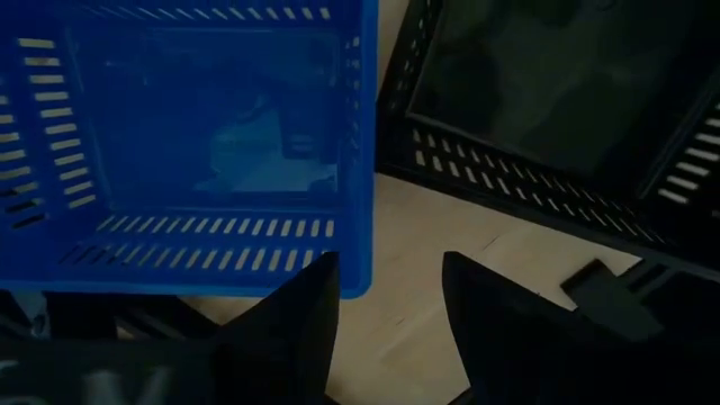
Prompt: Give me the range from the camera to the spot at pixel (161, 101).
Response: Around 18.9 cm

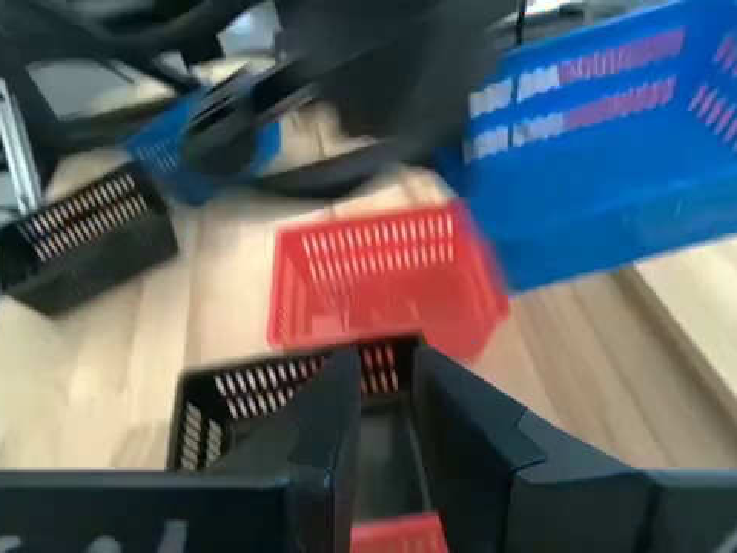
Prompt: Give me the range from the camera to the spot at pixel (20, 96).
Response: Around 55.7 cm

